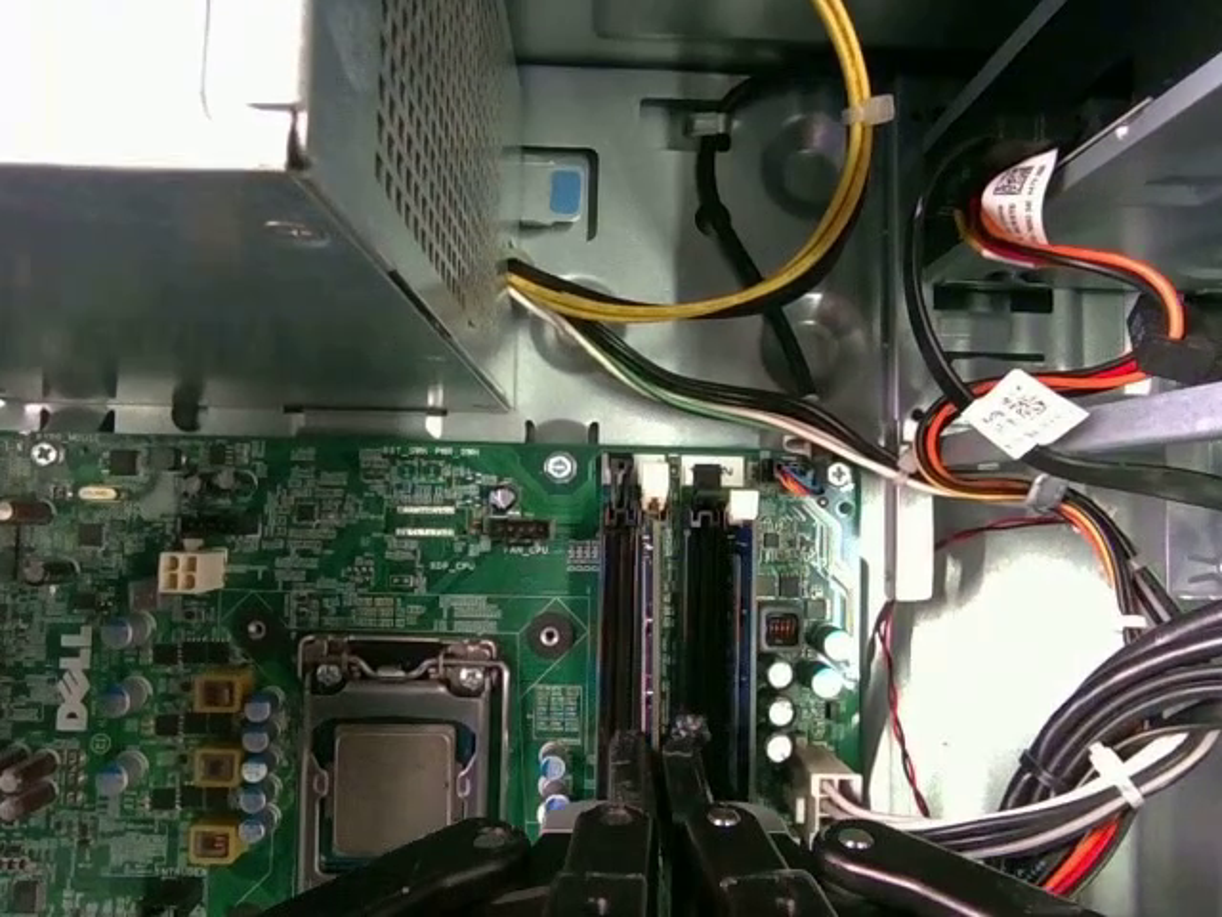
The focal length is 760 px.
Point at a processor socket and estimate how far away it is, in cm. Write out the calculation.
Pixel: (390, 784)
Endpoints: (333, 792), (455, 792)
Size in pixels = 455 - 333 = 122 px
True size ≈ 3.0 cm
Depth = focal length · true size / size in pixels = 760 · 3.0 / 122 = 18.7 cm
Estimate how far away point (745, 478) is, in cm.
19.8
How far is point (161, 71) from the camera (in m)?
0.056
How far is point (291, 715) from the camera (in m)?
0.190
